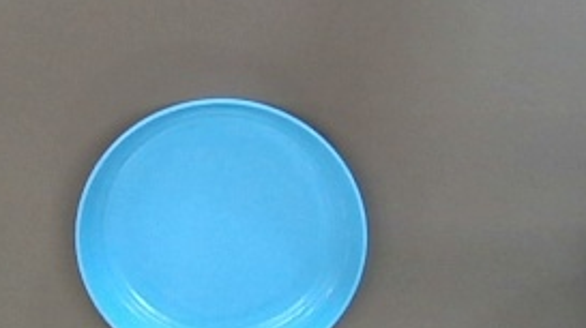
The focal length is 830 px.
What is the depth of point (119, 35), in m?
0.57
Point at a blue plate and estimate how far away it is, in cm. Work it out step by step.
Location: (220, 224)
Edges: (76, 236), (365, 236)
Size in pixels = 365 - 76 = 289 px
Physical size ≈ 20.0 cm
Distance = focal length * physical size / size in pixels = 830 * 20.0 / 289 = 57.4 cm
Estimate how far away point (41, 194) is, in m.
0.59
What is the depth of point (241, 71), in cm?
56.8
